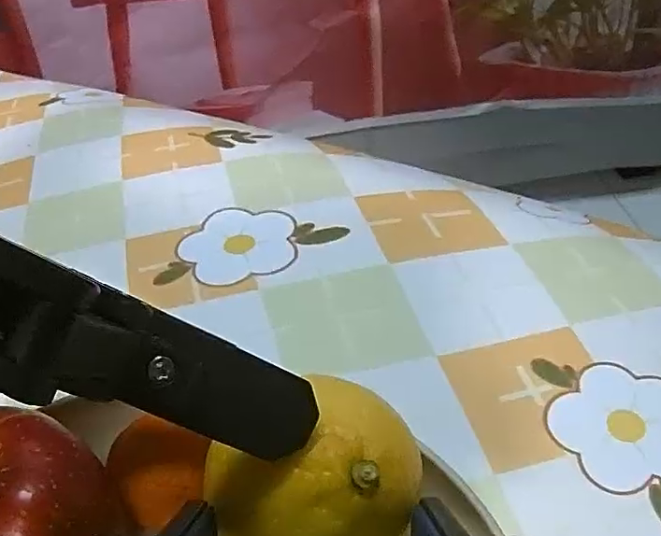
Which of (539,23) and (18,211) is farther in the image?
(539,23)

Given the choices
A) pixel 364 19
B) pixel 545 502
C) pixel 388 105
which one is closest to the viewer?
pixel 545 502

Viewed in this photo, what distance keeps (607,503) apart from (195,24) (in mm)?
768

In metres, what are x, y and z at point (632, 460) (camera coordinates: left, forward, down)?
(-0.101, 0.211, 0.062)

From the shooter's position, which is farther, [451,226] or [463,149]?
[463,149]

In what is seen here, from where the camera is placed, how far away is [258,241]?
1.034ft

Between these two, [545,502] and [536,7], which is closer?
[545,502]

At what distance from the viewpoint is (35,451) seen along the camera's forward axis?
0.161 metres

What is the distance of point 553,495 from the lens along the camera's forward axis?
0.671 feet

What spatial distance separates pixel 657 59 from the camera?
3.103ft

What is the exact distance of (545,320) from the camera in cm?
26.4

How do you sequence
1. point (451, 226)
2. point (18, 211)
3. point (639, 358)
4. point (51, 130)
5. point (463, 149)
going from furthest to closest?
1. point (463, 149)
2. point (51, 130)
3. point (18, 211)
4. point (451, 226)
5. point (639, 358)

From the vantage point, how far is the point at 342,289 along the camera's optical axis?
0.938 feet

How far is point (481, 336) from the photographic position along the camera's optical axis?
260 mm

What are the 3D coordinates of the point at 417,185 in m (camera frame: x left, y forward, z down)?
(-0.043, 0.342, -0.041)

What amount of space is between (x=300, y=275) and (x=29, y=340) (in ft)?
0.678

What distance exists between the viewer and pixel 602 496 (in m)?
0.202

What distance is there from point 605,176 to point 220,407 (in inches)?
46.07

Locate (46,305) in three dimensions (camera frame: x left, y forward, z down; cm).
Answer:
(4.0, 9.2, 0.5)

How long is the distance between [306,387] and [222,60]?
2.585 ft

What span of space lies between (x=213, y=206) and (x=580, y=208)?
89.9 centimetres

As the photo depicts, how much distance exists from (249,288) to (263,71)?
25.24 inches

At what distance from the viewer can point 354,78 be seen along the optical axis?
905 millimetres
